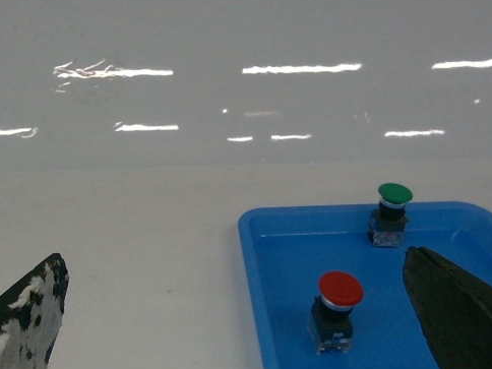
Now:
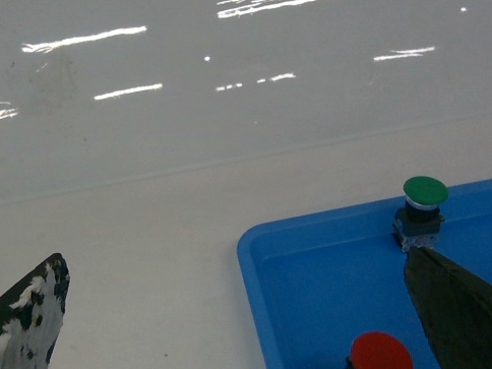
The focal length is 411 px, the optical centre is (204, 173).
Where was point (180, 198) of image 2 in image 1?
[194, 188]
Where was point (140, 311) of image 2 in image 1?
[152, 260]
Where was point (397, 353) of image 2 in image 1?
[353, 285]
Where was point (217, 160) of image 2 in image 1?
[228, 164]
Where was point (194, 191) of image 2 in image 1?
[206, 184]
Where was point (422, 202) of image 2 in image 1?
[392, 201]
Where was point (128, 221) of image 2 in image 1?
[148, 198]
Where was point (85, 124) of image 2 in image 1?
[124, 117]
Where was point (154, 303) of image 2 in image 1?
[163, 256]
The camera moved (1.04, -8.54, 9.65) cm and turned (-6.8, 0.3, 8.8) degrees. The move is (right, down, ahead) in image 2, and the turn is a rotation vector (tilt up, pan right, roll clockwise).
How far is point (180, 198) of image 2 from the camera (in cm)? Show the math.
In image 1: (194, 188)
Lens distortion: small
With the camera's turn undone = (194, 188) rotated by (6.8, -0.3, -8.8) degrees = (190, 141)
Parallax in y = 141 - 198 = -57 px
Pixels from centre = 141 - 173 = -32 px
Depth = (focal length * move down - pixels from centre * move ahead) / parallax = (411 * (-8.54) - (-32) * 9.65) / (-57) = (-3509.94 - (-308.8)) / (-57) = -3201.14 / (-57) = 56.2 cm
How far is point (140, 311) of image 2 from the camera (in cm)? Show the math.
In image 1: (152, 260)
Lens distortion: small
With the camera's turn undone = (152, 260) rotated by (6.8, -0.3, -8.8) degrees = (161, 217)
Parallax in y = 217 - 311 = -94 px
Pixels from centre = 217 - 173 = 44 px
Depth = (focal length * move down - pixels from centre * move ahead) / parallax = (411 * (-8.54) - 44 * 9.65) / (-94) = (-3509.94 - 424.6) / (-94) = -3934.54 / (-94) = 41.9 cm
